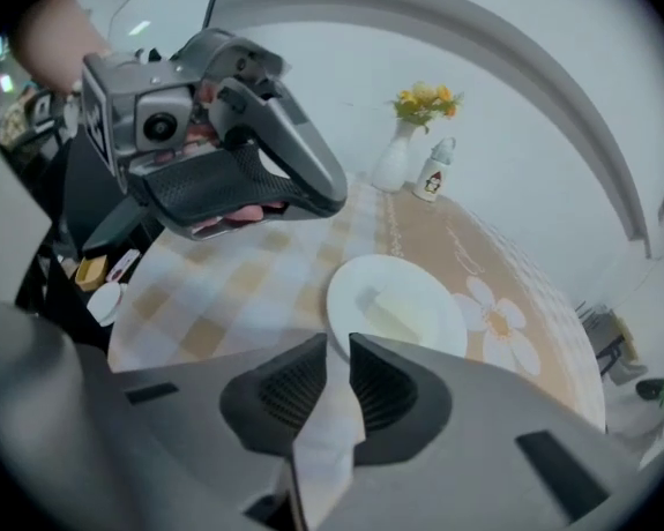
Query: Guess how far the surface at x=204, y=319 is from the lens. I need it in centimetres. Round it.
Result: about 13 cm
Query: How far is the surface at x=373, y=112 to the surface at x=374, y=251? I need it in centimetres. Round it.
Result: about 66 cm
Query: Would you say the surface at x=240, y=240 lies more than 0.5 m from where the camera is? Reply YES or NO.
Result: NO
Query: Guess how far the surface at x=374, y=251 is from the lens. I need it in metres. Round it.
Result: about 0.25 m
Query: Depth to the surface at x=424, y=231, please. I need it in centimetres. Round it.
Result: about 33 cm
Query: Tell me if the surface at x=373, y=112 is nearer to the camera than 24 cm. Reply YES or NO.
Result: NO
